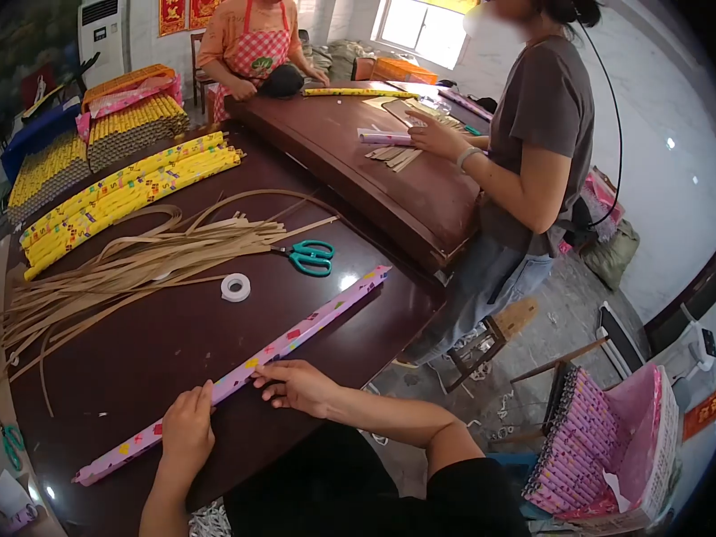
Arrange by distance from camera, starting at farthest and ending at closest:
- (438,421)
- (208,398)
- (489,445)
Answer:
1. (489,445)
2. (438,421)
3. (208,398)

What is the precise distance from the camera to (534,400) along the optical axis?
1250mm

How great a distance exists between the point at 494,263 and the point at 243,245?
0.580 metres

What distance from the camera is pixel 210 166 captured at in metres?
0.624

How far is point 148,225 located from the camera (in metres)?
0.489

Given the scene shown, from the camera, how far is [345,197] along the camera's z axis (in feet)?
2.235

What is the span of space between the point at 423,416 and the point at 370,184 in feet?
1.635

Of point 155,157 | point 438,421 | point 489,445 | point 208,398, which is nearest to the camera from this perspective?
point 208,398

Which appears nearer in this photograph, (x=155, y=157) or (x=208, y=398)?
(x=208, y=398)

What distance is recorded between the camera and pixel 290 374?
1.128ft

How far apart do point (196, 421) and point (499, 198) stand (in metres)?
0.593

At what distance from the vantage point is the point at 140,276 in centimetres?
40.8

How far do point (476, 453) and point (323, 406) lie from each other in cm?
21.8

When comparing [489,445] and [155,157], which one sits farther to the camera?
[489,445]

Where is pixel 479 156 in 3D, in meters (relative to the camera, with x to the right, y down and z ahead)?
(0.248, -0.221, 0.481)

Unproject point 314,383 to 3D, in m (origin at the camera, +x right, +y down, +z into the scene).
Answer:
(-0.054, 0.150, 0.334)

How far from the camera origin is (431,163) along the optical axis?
2.530 ft

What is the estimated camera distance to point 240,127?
798 millimetres

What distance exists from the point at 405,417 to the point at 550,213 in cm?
41.5

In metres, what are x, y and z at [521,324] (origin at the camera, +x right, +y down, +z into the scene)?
(0.669, 0.225, 0.962)

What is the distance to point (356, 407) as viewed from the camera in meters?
0.328

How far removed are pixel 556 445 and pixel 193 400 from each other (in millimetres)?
1153
